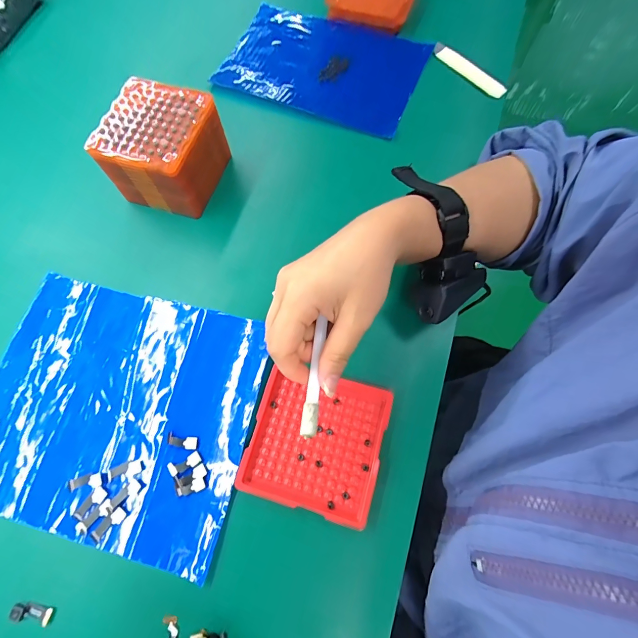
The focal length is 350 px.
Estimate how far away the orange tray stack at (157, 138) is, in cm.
32.7
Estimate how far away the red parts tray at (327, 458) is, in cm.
26.9
